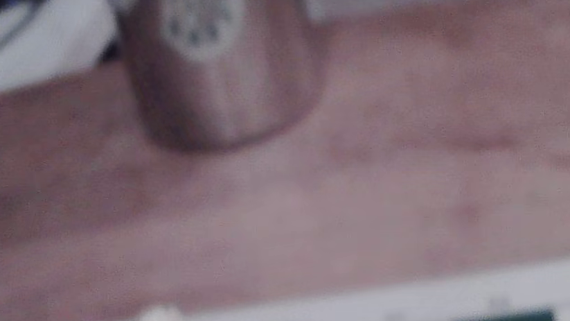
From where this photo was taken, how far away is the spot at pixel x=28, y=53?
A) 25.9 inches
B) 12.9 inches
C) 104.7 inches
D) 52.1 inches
A
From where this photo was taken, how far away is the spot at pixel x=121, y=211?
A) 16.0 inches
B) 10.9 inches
A
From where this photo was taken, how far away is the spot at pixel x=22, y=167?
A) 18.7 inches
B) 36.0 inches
A
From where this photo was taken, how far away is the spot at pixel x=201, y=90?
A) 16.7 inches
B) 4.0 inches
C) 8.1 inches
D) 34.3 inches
A
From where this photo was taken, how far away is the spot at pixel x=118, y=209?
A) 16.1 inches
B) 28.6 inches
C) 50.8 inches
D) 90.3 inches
A
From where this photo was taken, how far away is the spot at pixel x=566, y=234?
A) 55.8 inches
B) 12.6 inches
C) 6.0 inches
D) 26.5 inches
B
